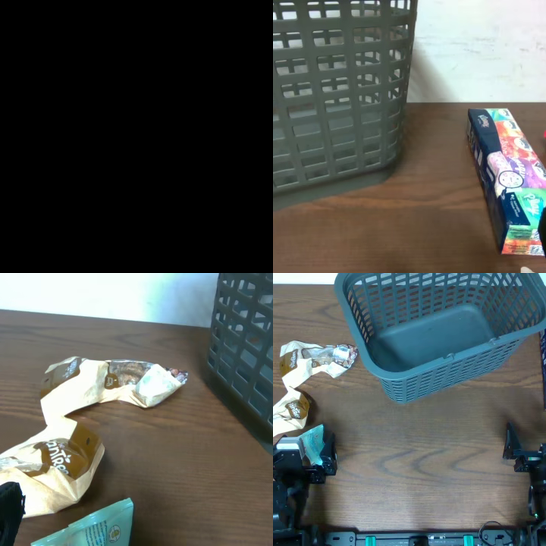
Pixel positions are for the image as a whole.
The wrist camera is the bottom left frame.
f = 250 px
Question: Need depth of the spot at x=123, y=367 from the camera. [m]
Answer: 0.347

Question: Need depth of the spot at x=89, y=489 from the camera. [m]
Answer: 0.253

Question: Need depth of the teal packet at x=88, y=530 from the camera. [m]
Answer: 0.188

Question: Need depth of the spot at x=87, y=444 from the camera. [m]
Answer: 0.255

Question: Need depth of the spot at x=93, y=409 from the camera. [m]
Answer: 0.343

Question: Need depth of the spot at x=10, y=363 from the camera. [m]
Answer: 0.410

